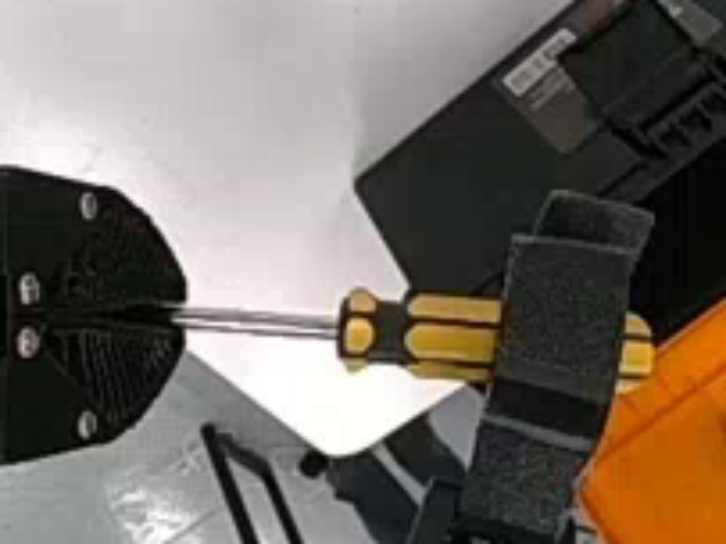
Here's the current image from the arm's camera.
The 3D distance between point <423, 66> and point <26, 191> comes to 350 mm.
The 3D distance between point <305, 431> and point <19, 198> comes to 573 mm.
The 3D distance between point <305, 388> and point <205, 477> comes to 1593 mm.
